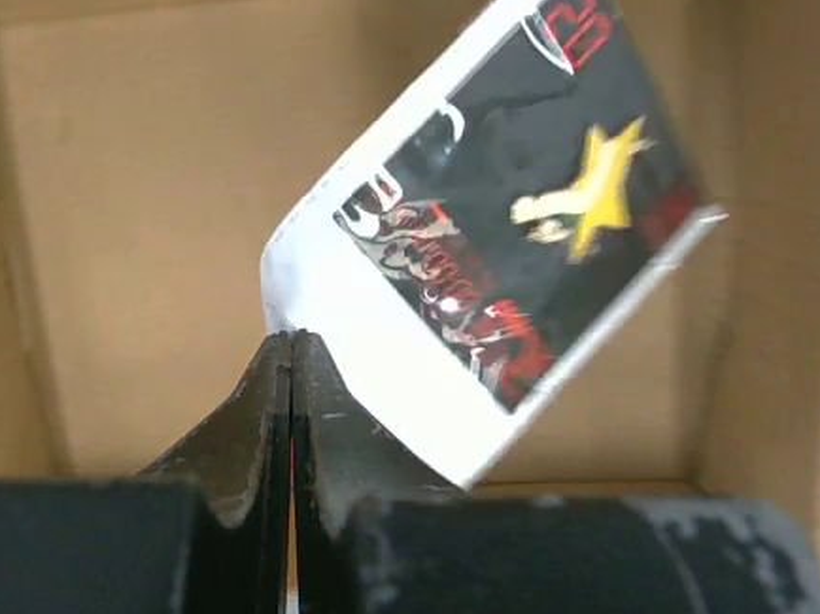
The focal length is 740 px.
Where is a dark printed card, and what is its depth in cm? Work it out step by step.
Pixel: (541, 189)
Edge pixels: (419, 315), (649, 77)
Apparent span = sqrt((649 - 419)^2 + (315 - 77)^2) = 331 px
Physical span ≈ 7.9 cm
Depth = focal length * physical span / apparent span = 740 * 7.9 / 331 = 17.7 cm
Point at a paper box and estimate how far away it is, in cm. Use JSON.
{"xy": [125, 21], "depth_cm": 25.0}
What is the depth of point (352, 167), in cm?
15.8
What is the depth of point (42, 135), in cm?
26.1
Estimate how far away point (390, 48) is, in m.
0.242
